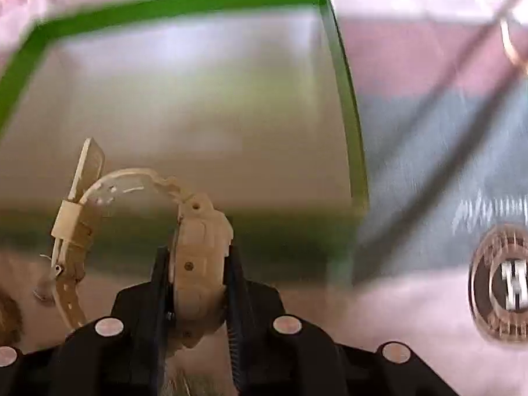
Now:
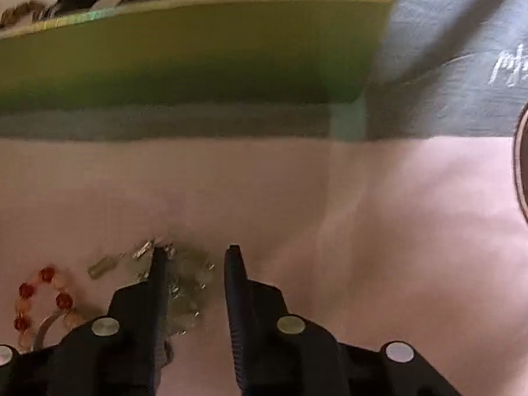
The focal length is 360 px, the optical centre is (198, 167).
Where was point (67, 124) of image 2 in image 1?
[126, 265]
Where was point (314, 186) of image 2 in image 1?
[313, 318]
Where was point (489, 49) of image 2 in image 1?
[454, 199]
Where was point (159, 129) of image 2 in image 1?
hidden
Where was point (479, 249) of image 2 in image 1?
[440, 354]
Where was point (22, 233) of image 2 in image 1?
hidden
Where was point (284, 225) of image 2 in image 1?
hidden
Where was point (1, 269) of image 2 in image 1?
hidden
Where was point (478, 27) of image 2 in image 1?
[444, 184]
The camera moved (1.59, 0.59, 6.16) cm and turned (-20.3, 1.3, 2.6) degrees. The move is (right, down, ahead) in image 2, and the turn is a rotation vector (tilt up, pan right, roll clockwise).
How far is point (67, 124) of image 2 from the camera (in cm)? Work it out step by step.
Match in image 1: (126, 265)
Lens distortion: too large to triangulate
Estimated depth: about 17.6 cm
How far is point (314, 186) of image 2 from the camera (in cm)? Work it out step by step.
Match in image 1: (313, 318)
Lens distortion: too large to triangulate
Estimated depth: about 13.6 cm
